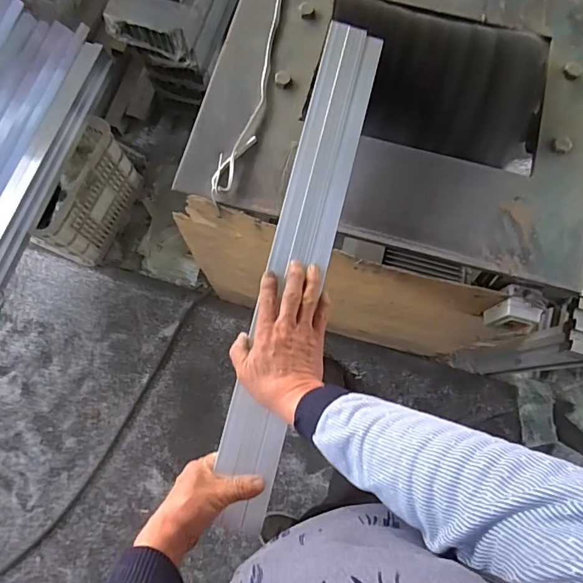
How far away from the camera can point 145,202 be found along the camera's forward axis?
5.076 feet

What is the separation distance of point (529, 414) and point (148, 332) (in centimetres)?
123.4

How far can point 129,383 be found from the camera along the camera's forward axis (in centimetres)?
139.7

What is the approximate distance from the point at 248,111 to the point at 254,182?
12.0 centimetres

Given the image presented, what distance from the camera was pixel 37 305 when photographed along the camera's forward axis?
1.457 metres

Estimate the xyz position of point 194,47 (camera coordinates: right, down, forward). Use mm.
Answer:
(-270, -677, 1267)

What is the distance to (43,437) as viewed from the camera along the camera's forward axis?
136.7 cm

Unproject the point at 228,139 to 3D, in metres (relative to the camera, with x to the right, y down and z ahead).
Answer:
(-0.096, -0.234, 0.701)

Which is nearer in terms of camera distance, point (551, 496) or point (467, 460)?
point (551, 496)

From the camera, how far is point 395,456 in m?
0.400

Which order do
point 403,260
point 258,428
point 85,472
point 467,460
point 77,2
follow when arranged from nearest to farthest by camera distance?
1. point 467,460
2. point 258,428
3. point 403,260
4. point 85,472
5. point 77,2

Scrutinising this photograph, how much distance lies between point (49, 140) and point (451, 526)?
1.290 meters

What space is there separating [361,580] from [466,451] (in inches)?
5.42

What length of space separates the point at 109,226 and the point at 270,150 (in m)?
0.938

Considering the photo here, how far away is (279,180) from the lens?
688 millimetres

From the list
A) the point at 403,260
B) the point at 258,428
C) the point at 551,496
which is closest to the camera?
the point at 551,496

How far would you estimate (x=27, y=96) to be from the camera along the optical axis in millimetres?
1234

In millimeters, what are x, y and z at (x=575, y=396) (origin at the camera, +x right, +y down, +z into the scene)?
(933, 345, 1501)

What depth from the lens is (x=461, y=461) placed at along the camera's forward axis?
14.13 inches

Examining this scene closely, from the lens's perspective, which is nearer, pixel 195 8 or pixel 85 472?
pixel 195 8

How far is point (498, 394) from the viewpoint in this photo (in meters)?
1.429

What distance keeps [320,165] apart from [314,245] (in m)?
0.111

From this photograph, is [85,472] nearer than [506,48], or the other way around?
[506,48]
